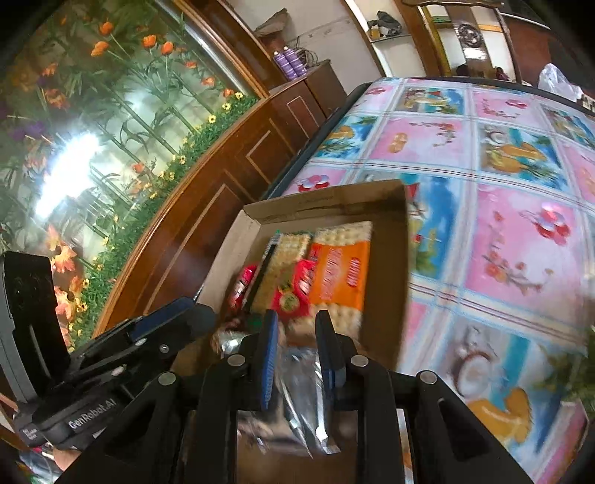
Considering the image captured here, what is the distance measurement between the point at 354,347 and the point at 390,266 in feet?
0.353

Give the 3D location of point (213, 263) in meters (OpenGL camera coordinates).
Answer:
(-0.094, -0.008, -0.258)

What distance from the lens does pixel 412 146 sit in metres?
0.248

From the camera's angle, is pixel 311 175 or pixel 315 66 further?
pixel 315 66

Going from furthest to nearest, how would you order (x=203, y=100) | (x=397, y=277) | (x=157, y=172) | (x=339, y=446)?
1. (x=203, y=100)
2. (x=157, y=172)
3. (x=397, y=277)
4. (x=339, y=446)

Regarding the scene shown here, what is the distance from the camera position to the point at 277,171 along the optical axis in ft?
3.963

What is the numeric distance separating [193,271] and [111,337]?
0.868 m

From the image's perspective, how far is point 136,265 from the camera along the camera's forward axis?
0.733m

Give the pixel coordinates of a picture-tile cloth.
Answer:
(502, 223)

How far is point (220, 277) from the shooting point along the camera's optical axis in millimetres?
262

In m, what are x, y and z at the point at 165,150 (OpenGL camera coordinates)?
(-0.564, 0.468, -0.814)

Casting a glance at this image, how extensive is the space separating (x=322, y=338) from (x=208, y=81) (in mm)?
1305

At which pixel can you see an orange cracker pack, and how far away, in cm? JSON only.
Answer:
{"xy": [342, 275], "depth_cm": 17.8}

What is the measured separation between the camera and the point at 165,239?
816mm

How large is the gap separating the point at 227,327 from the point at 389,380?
0.165 metres

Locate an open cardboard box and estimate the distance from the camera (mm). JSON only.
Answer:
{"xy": [327, 201], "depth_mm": 234}

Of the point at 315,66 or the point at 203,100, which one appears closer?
the point at 203,100

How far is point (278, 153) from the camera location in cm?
119.4

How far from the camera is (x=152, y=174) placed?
78.3 cm

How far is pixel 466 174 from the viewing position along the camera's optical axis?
18.5 centimetres
